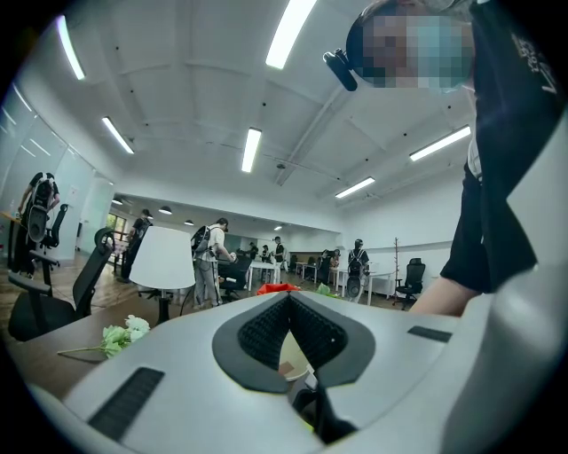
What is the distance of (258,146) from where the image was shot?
301.1 cm

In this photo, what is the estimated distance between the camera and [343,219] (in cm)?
504.7

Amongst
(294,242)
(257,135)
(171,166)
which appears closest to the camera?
(257,135)

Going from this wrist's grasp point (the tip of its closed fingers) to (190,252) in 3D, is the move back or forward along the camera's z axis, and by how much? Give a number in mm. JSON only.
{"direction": "forward", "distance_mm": 309}

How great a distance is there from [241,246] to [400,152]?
5543mm

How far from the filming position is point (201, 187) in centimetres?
349.2

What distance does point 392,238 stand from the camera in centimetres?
323.4

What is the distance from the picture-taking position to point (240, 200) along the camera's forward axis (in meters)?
3.847

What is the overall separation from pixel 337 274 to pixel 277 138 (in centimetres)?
436.7

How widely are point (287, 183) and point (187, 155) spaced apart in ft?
10.669

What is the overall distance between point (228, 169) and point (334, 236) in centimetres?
452.7

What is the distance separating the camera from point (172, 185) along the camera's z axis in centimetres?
318.4

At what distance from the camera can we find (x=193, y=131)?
2508mm

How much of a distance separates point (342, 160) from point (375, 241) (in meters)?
2.652

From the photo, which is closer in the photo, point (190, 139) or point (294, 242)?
point (190, 139)

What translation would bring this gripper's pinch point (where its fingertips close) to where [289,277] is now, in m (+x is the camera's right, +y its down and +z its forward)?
(0.182, 2.151, 5.329)

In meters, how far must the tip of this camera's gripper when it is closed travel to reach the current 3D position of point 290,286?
0.351

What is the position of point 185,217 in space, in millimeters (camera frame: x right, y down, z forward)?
(-3799, -285, 4442)

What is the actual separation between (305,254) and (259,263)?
2.608 metres

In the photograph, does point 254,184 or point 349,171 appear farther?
point 254,184

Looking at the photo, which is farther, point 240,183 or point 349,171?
point 240,183

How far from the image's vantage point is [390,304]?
8.122 ft

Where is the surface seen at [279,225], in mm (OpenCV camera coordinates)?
(-255, 23, 5530)

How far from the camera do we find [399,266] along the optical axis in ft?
9.508

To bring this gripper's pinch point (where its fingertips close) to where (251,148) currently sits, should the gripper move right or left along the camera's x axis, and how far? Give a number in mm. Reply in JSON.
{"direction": "left", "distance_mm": 600}

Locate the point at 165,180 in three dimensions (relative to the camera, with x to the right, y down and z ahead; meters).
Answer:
(-3.572, -1.338, 3.101)

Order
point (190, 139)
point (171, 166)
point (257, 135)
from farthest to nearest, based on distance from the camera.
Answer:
point (171, 166)
point (190, 139)
point (257, 135)
